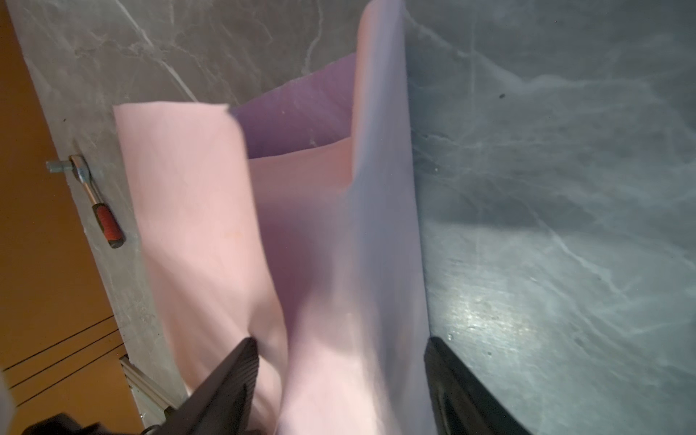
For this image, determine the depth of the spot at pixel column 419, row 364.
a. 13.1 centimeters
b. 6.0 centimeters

a. 13.1 centimeters

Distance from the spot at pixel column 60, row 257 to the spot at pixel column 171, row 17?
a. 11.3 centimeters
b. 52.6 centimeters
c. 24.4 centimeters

b. 52.6 centimeters

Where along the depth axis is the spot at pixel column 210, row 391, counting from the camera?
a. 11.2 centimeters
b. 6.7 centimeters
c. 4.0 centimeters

b. 6.7 centimeters

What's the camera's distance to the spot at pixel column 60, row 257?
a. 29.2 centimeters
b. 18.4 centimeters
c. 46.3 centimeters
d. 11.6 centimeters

c. 46.3 centimeters

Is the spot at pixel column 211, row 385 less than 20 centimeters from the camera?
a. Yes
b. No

a. Yes

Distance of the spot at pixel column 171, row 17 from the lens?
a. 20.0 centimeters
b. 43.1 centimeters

a. 20.0 centimeters

